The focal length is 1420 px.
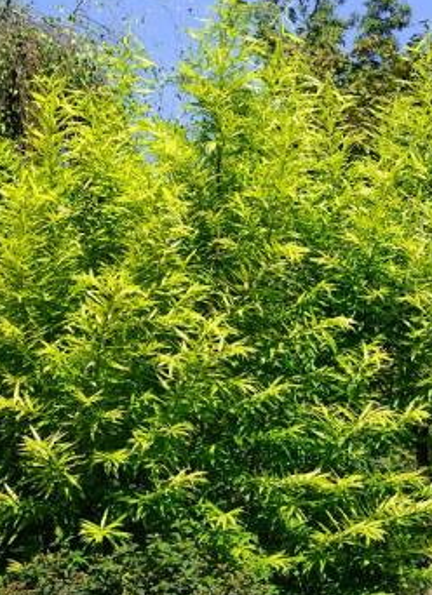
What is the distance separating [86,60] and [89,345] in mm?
4329

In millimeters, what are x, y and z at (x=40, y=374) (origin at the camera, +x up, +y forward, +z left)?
(-408, 7464, 921)

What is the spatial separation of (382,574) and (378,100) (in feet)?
14.3

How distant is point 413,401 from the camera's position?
26.5 feet

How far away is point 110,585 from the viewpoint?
641 cm

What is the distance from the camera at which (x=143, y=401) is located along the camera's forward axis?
737 centimetres

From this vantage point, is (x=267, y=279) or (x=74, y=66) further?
(x=74, y=66)

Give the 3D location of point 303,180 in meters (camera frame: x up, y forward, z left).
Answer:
(0.65, 7.85, -0.49)

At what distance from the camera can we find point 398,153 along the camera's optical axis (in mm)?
8604

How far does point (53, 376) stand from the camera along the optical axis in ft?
24.2

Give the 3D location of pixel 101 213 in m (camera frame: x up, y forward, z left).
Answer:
(0.49, 8.12, 0.66)

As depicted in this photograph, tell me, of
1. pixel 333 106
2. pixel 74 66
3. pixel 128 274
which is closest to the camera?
pixel 128 274

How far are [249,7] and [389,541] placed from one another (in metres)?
3.25

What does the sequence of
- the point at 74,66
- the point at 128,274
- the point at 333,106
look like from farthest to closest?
the point at 74,66, the point at 333,106, the point at 128,274

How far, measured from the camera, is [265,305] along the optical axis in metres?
7.99

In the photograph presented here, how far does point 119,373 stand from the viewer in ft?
24.3

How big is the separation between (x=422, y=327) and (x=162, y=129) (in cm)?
193

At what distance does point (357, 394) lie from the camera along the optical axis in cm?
806

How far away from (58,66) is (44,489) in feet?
13.6

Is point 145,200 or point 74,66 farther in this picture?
point 74,66

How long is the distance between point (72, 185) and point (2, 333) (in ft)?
3.40

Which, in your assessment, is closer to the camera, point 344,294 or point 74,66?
point 344,294

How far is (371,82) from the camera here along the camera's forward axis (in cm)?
1235
